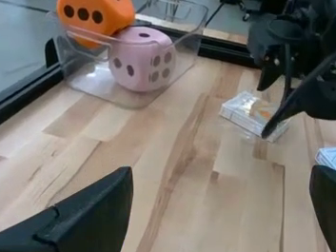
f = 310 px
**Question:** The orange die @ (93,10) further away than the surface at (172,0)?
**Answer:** No.

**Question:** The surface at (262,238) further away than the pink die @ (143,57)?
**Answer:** No.

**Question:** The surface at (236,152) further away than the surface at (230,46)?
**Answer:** No.

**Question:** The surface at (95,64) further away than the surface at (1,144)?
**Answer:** Yes.

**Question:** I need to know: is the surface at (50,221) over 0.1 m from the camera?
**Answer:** No.

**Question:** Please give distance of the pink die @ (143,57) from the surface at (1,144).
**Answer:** The straight-line distance between the pink die @ (143,57) and the surface at (1,144) is 0.208 m.

